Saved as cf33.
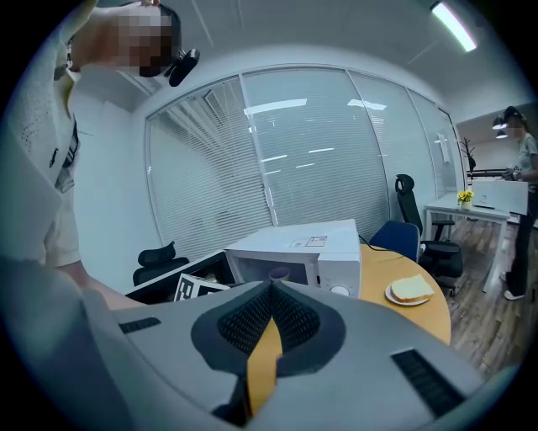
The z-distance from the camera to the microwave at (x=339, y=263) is 21.3 centimetres.
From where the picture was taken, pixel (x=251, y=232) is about 100.2 centimetres away.
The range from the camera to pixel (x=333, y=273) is 22.0 centimetres.
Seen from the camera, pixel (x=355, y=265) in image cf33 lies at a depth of 19.8 centimetres.
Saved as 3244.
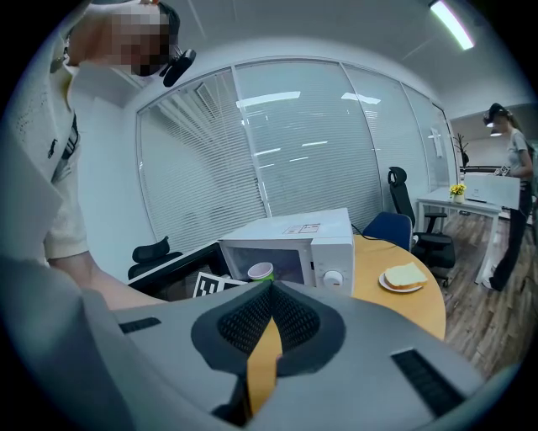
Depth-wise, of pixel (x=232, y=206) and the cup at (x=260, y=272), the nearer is the cup at (x=260, y=272).
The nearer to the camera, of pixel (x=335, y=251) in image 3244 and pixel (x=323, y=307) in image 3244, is pixel (x=323, y=307) in image 3244.
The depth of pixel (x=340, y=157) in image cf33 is 93.7 centimetres.
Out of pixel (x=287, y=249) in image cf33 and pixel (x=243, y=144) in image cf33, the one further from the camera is pixel (x=243, y=144) in image cf33.
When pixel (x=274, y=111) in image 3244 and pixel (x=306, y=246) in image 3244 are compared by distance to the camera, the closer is pixel (x=306, y=246) in image 3244.
